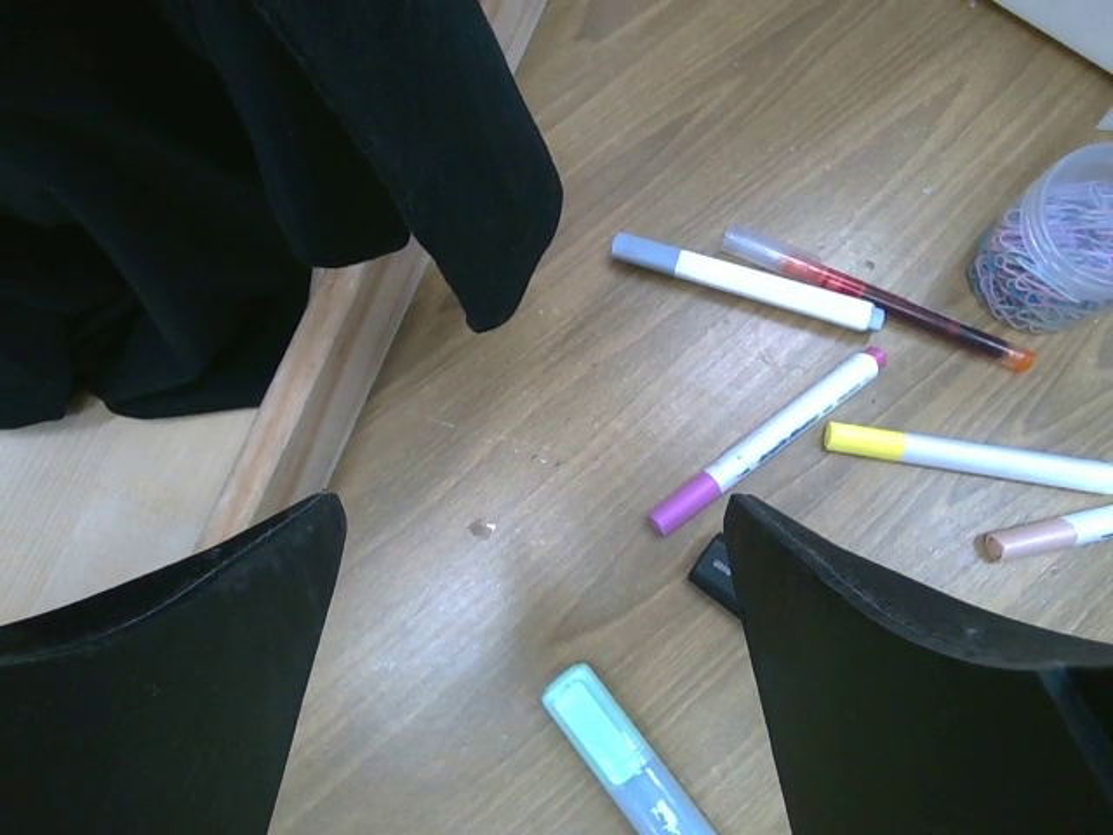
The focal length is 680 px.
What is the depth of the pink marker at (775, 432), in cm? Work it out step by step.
Physical size ~ 12.3 cm
Edges: (654, 526), (882, 352)
Size in the image = sqrt((882 - 654)**2 + (526 - 352)**2) = 287 px
Distance from the camera = focal length * physical size / size in the image = 680 * 12.3 / 287 = 29.1 cm
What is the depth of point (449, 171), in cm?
15.4
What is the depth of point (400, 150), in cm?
13.1
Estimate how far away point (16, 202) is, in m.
0.198
